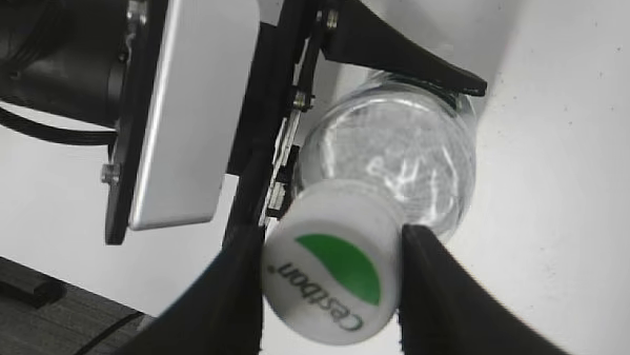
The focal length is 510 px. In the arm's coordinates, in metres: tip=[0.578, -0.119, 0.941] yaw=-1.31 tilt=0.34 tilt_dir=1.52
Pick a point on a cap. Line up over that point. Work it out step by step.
Cap: at (331, 279)
Going straight down, the gripper lands at: (334, 268)
Offset right in the picture ≈ 0.003 m
Offset up in the picture ≈ 0.005 m, ignoring height (the point only appears below the landing spot because of the viewpoint)
Picture right, in the arm's axes = (cos(yaw), sin(yaw)) = (cos(-1.31), sin(-1.31)) = (0.258, -0.966)
Picture up, in the arm's axes = (-sin(yaw), cos(yaw)) = (0.966, 0.258)
Move = offset right × picture right + offset up × picture up = 0.003 × (0.258, -0.966) + 0.005 × (0.966, 0.258) = (0.006, -0.002) m
New position = tip + move = (0.578, -0.119) + (0.006, -0.002) = (0.584, -0.121) m
Distance to move = √(0.006² + (-0.002)²) = 0.006 m
Already lined up (within 0.02 m)? 0.006 < 0.02, so yes
